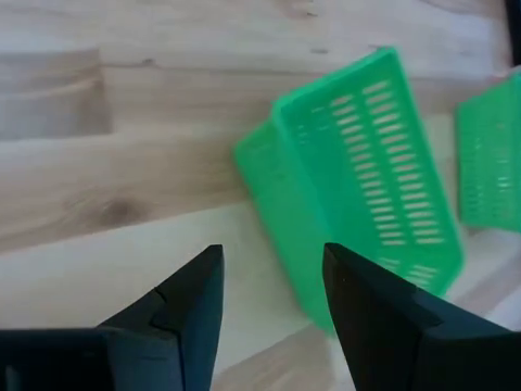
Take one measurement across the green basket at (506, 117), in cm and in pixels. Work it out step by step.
Real size ≈ 14.0 cm
Opposite edges: (505, 81), (512, 231)
Size in the image = √((512 - 505)² + (231 - 81)²) = 150 px
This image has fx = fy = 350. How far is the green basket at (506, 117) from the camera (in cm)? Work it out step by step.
Depth = focal length · real size / size in the image = 350 · 14.0 / 150 = 32.7 cm
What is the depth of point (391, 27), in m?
0.313
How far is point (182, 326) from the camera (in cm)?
6.0
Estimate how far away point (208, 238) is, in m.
0.192
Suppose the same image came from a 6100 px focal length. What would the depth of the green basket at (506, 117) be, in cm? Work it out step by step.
Depth = focal length · real size / size in the image = 6100 · 14.0 / 150 = 569.3 cm
